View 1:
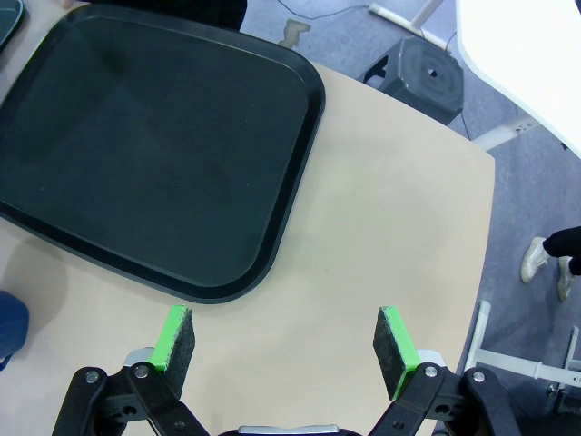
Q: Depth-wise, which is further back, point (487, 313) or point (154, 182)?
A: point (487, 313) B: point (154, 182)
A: A
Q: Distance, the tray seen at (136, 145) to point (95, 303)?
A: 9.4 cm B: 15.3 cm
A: B
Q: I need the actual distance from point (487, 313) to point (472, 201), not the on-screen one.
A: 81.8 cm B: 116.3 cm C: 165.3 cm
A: B
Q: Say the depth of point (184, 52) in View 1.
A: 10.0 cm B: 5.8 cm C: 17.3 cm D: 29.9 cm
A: D
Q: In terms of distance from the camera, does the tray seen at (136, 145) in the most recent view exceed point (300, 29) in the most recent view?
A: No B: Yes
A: A
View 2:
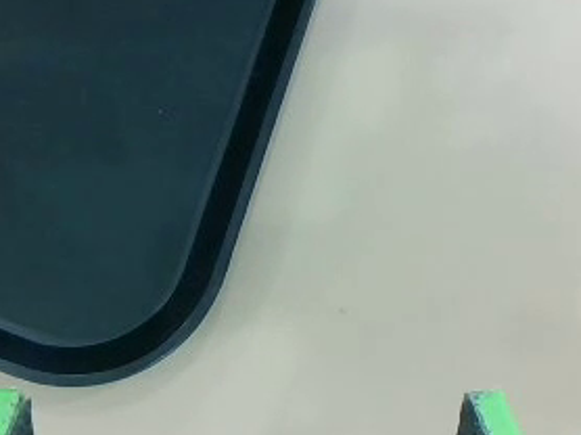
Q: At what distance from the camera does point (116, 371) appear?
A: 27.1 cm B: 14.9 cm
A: A
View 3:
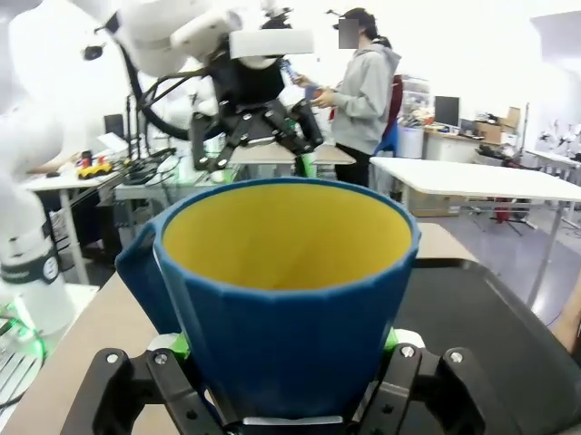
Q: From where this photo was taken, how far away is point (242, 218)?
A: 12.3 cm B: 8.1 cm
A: A
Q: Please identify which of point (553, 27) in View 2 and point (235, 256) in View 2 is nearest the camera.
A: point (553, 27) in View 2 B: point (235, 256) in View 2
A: B
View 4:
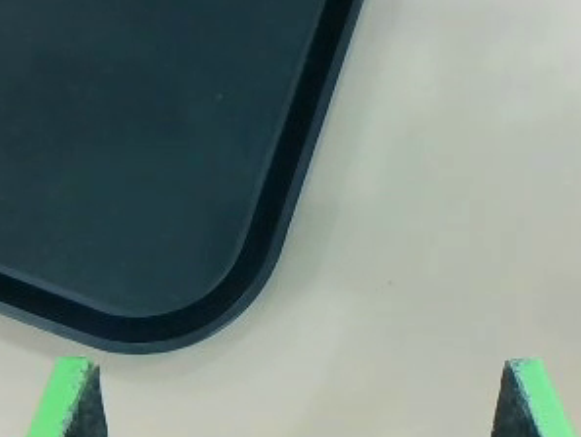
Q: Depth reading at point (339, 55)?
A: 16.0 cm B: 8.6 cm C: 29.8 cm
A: C
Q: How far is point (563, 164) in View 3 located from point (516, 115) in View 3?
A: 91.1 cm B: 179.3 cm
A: A
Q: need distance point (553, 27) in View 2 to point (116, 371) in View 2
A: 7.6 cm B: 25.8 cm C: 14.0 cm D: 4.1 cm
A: B
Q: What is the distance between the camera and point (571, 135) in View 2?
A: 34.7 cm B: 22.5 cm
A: A
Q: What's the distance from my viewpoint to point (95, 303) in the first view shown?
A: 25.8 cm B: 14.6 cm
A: A
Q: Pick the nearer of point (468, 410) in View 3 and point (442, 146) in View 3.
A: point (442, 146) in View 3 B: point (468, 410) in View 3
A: B
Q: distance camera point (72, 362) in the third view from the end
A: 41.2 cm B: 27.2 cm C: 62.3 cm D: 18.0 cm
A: B
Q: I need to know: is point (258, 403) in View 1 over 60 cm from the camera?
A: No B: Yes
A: A
